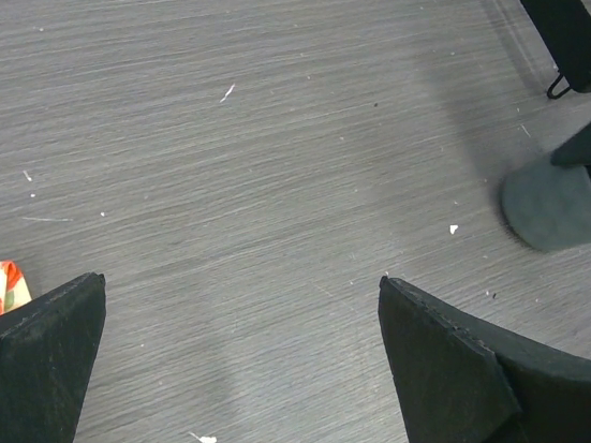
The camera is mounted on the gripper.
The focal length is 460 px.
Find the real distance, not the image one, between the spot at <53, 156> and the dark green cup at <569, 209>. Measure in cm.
41.5 centimeters
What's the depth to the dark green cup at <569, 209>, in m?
0.388 meters
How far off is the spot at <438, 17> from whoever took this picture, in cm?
52.7 centimeters
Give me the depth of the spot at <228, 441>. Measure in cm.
32.3 centimeters
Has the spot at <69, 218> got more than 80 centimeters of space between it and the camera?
no
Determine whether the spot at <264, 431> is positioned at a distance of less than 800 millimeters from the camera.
yes
